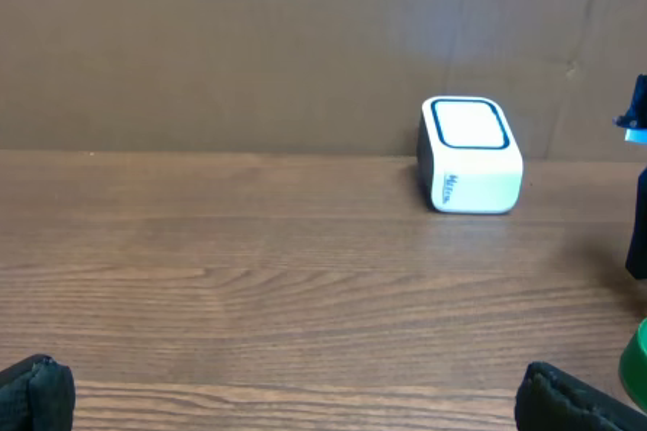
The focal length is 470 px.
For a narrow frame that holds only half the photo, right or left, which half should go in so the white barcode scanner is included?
right
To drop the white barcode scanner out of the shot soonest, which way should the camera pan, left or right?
left
